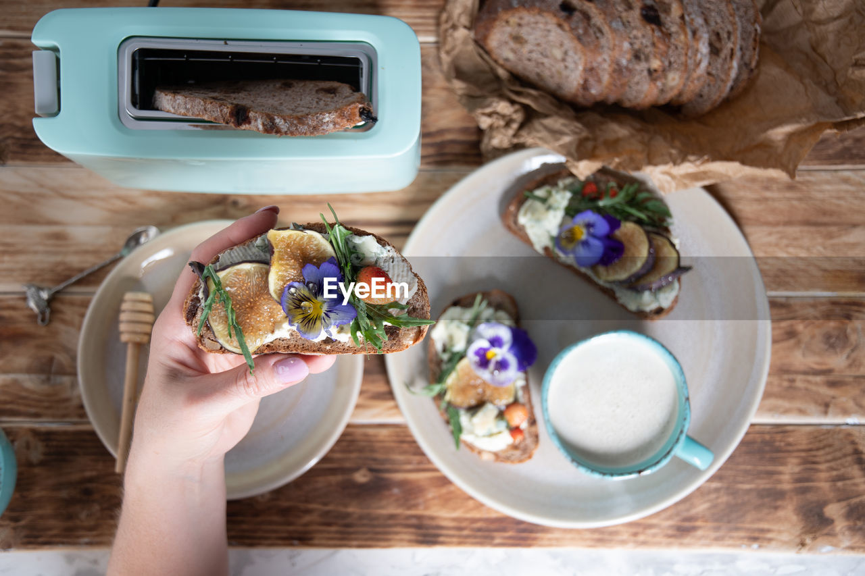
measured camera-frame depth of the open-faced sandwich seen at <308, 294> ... 13.1 in.
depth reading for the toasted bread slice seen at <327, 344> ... 14.9 in.
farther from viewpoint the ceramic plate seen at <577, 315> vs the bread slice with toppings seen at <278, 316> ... The ceramic plate.
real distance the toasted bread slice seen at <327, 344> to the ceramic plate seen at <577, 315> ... 8.2 in.
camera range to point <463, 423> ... 18.5 in.
